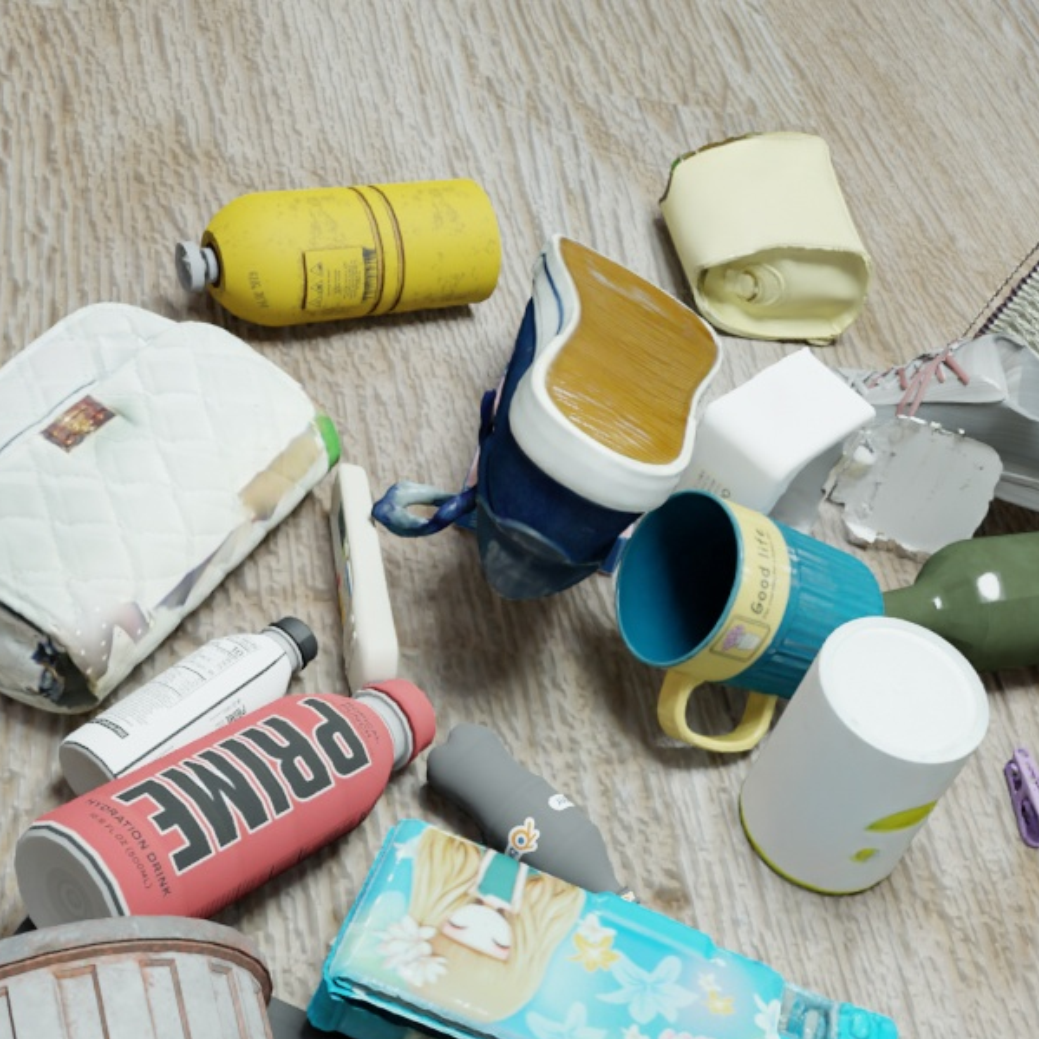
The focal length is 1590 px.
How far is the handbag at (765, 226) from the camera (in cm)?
99.5
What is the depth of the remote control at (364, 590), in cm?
73.6
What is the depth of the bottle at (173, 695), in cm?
66.5
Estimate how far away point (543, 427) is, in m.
0.718
